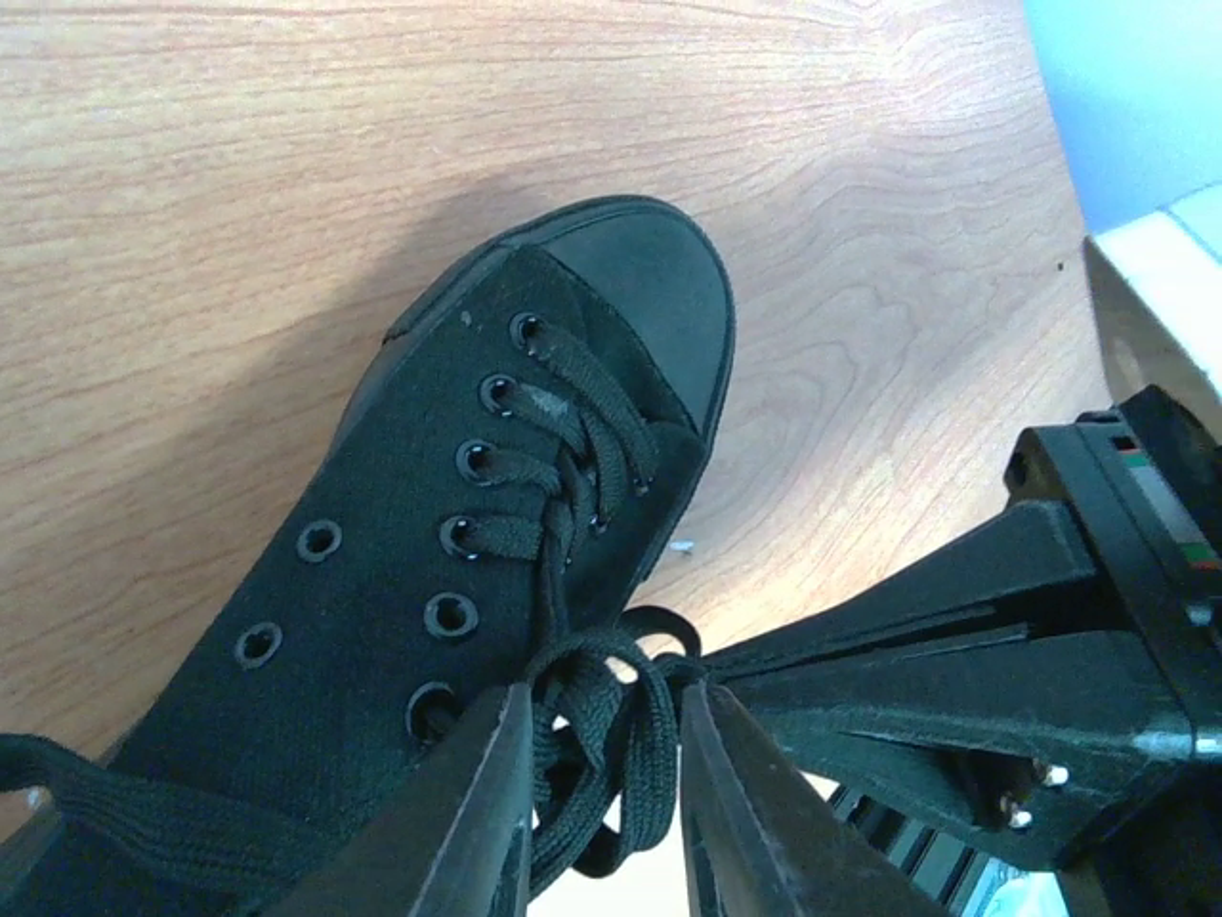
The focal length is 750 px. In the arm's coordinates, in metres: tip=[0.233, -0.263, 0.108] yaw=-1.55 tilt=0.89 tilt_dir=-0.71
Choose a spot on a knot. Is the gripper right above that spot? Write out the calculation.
Knot: at (613, 749)
Going straight down, the gripper lands at: (461, 701)
Gap right in the image ≈ 0.017 m
Gap up in the image ≈ -0.007 m
Image right, in the arm's axes = (cos(yaw), sin(yaw)) = (cos(-1.55), sin(-1.55)) = (0.021, -1.000)
Image up, in the arm's axes = (-sin(yaw), cos(yaw)) = (1.000, 0.021)
Move = gap right × image right + gap up × image up = 0.017 × (0.021, -1.000) + (-0.007) × (1.000, 0.021) = (-0.007, -0.017) m
New position = tip + move = (0.233, -0.263) + (-0.007, -0.017) = (0.226, -0.280) m
Length of the move = √((-0.007)² + (-0.017)²) = 0.018 m
Lined up (within 0.02 m)? 0.018 < 0.02, so yes
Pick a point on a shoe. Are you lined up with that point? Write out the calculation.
Shoe: at (503, 486)
Going straight down, the gripper lands at: (461, 701)
Gap right in the image ≈ 0.014 m
Gap up in the image ≈ 0.039 m
Image right, in the arm's axes = (cos(yaw), sin(yaw)) = (cos(-1.55), sin(-1.55)) = (0.021, -1.000)
Image up, in the arm's axes = (-sin(yaw), cos(yaw)) = (1.000, 0.021)
Move = gap right × image right + gap up × image up = 0.014 × (0.021, -1.000) + 0.039 × (1.000, 0.021) = (0.039, -0.013) m
New position = tip + move = (0.233, -0.263) + (0.039, -0.013) = (0.272, -0.276) m
Length of the move = √(0.039² + (-0.013)²) = 0.041 m
Lined up (within 0.02 m)? 0.041 ≥ 0.02, so no
